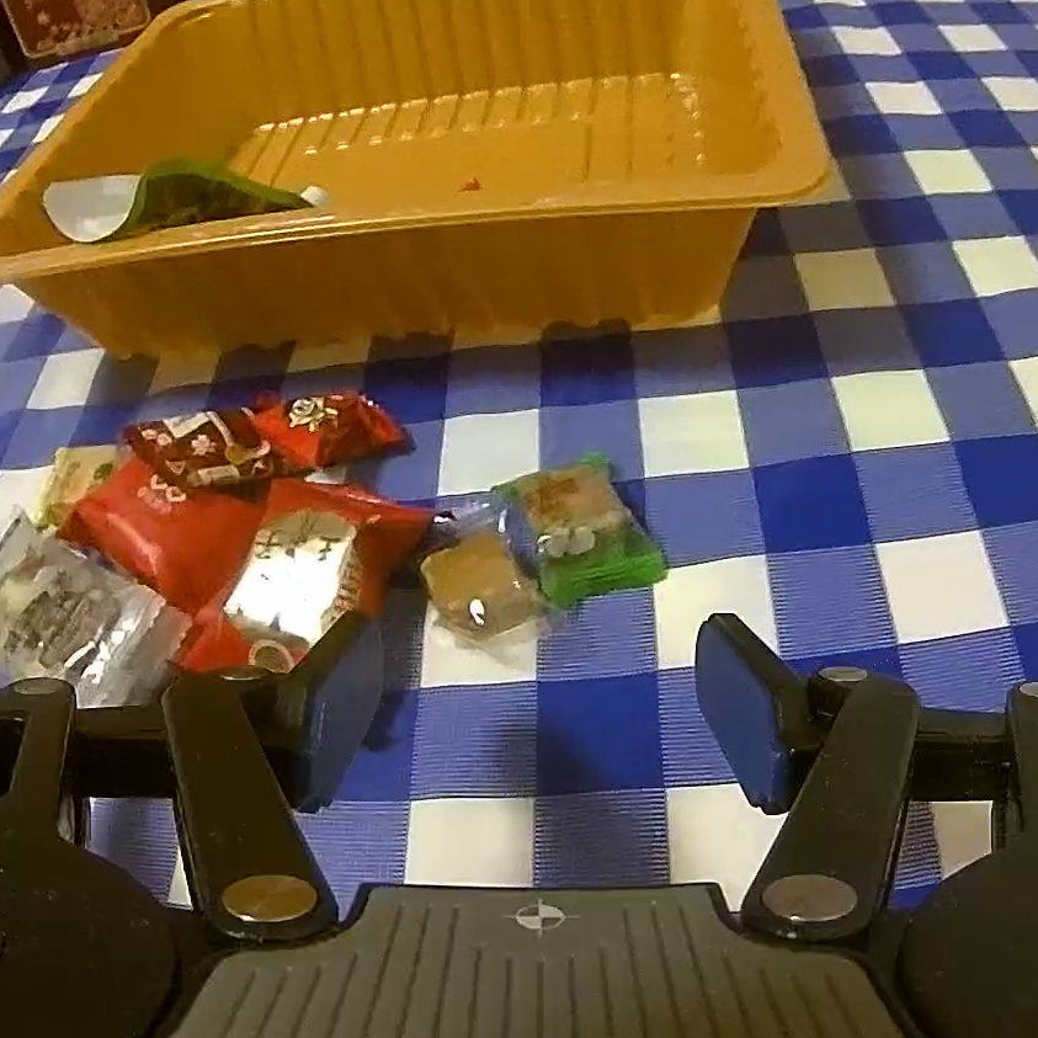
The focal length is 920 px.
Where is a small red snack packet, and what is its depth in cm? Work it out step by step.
Pixel: (325, 430)
Edges: (261, 435), (400, 428)
Apparent size = sqrt((400 - 261)^2 + (435 - 428)^2) = 139 px
Real size ≈ 3.8 cm
Distance from the camera = focal length * real size / apparent size = 920 * 3.8 / 139 = 25.2 cm
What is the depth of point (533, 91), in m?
0.38
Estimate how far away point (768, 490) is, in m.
0.23
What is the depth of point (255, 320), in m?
0.28
